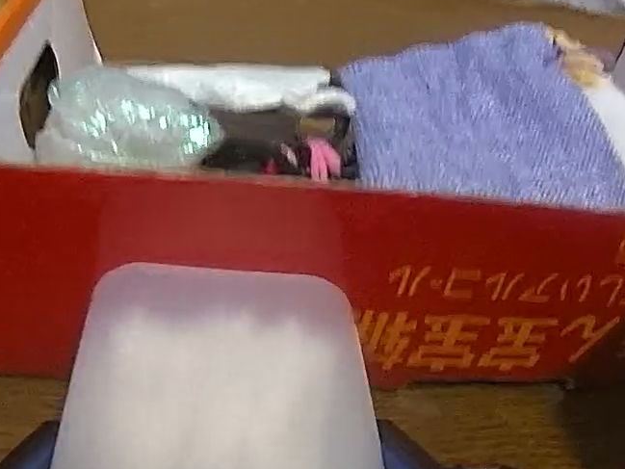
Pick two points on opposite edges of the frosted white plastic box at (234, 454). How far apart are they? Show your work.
Real size ≈ 5.8 cm
Opposite edges: (54, 453), (382, 456)
Apparent size = √((382 - 54)² + (456 - 453)²) = 328 px
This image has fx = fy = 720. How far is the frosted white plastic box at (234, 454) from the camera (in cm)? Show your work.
Depth = focal length · real size / apparent size = 720 · 5.8 / 328 = 12.7 cm
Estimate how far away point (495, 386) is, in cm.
20.8
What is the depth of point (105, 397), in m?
0.131
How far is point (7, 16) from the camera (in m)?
0.231
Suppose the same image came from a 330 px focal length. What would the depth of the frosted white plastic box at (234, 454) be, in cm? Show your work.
Depth = focal length · real size / apparent size = 330 · 5.8 / 328 = 5.8 cm
